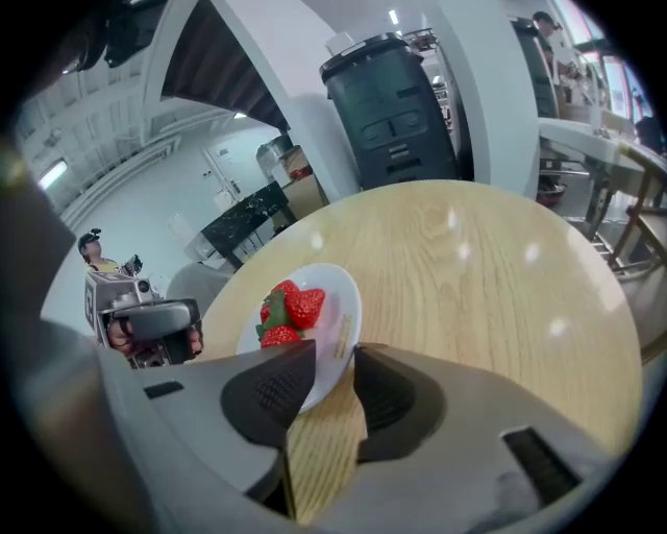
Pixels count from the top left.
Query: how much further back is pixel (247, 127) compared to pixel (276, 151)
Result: Approximately 1.1 m
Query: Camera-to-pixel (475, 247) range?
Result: Approximately 0.1 m
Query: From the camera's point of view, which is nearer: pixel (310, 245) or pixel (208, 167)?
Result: Pixel (310, 245)
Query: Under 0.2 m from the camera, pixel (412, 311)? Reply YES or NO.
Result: YES
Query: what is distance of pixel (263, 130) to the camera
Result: Approximately 3.0 m
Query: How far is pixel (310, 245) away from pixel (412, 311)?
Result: Approximately 0.2 m
